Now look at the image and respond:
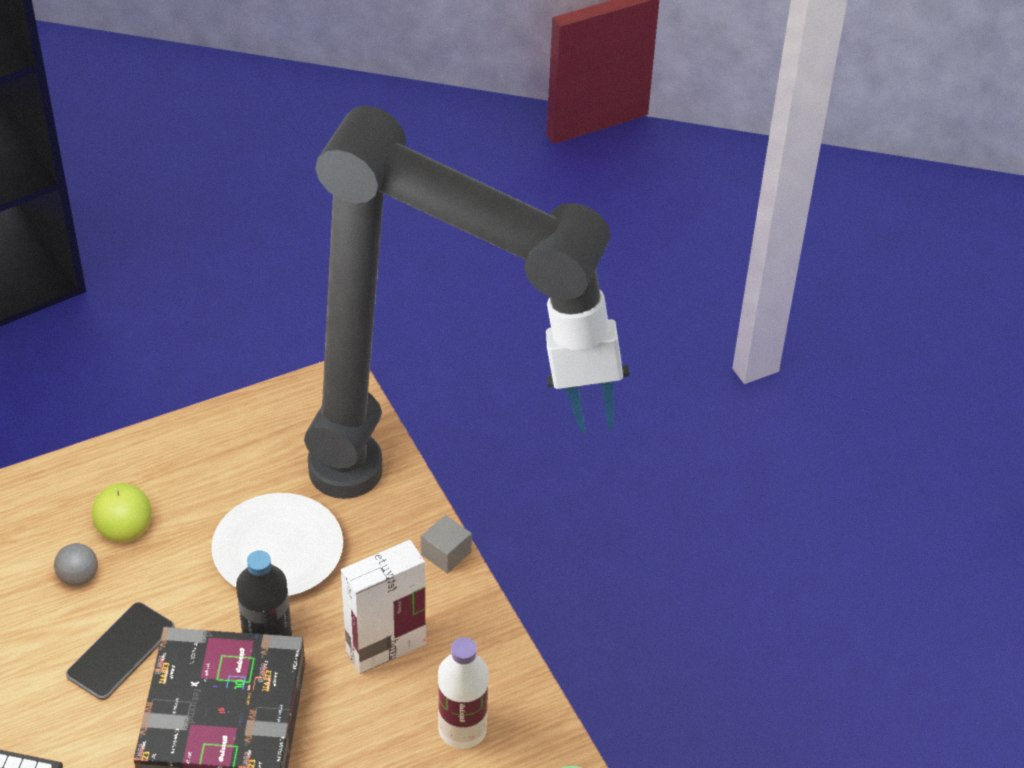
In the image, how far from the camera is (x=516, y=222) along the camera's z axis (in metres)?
2.308

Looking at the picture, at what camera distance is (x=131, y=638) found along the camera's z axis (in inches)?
100.95

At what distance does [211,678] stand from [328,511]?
326mm

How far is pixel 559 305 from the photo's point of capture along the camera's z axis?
2364 mm

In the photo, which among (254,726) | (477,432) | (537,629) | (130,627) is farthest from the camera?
(477,432)

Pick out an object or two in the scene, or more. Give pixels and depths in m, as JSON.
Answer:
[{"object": "plate", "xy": [283, 534], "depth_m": 2.688}, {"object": "block", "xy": [446, 544], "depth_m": 2.636}]

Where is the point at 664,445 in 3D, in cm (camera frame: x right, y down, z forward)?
(29.4, 11.9, 386.4)

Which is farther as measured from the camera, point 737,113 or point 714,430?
point 737,113

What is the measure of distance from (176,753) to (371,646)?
0.917 ft

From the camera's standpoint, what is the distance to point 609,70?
435.8 cm

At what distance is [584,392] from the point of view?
3951mm

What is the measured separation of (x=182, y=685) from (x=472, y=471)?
4.615ft

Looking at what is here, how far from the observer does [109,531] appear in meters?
2.634

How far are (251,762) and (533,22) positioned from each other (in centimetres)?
238.8

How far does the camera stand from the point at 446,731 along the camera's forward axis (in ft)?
8.075

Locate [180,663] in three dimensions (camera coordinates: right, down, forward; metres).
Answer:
(-0.410, 0.346, 2.477)

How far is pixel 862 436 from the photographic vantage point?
389.3 centimetres

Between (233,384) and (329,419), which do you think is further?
(233,384)
